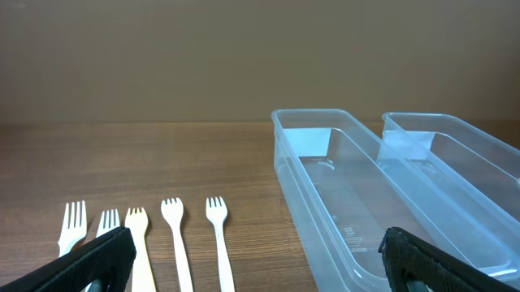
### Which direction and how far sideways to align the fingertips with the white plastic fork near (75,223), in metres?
left: 0.235

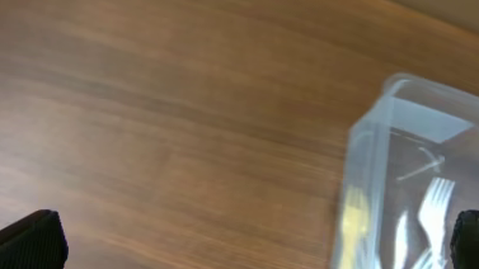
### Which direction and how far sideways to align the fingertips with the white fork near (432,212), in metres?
right: 0.175

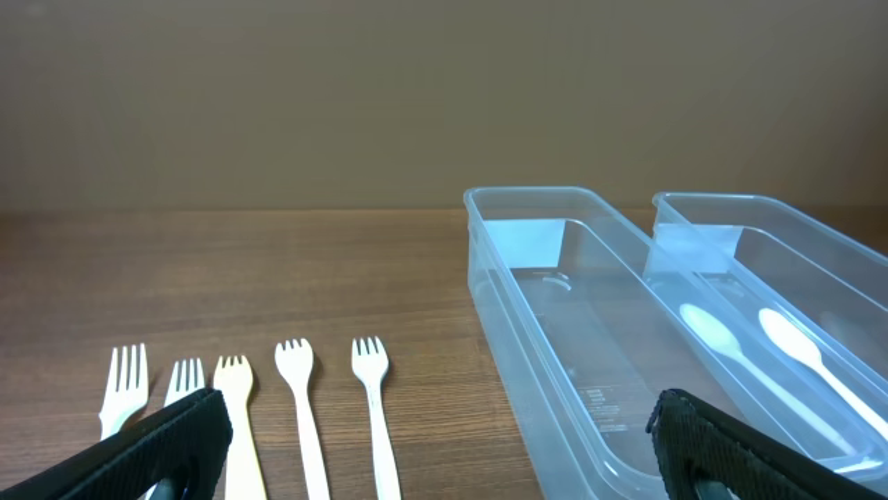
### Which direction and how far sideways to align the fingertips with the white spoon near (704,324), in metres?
right: 0.190

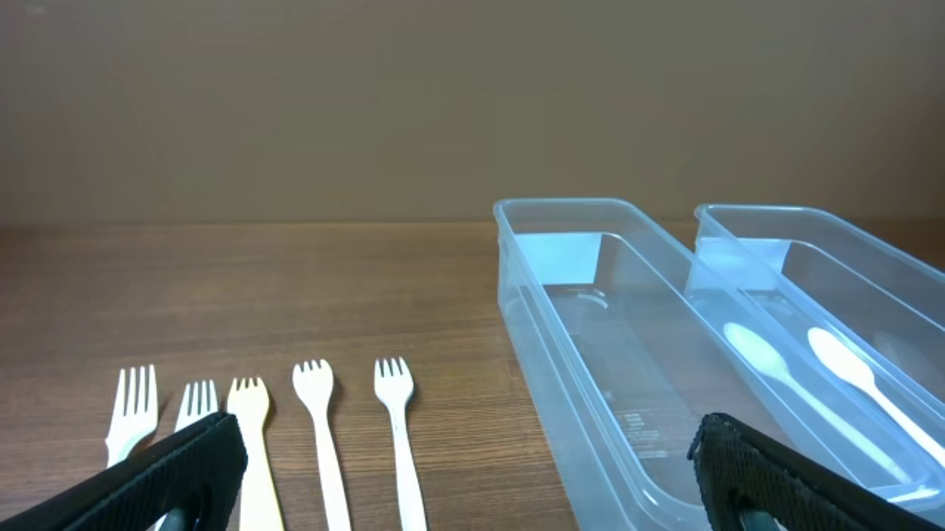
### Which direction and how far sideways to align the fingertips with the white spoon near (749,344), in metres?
right: 0.193

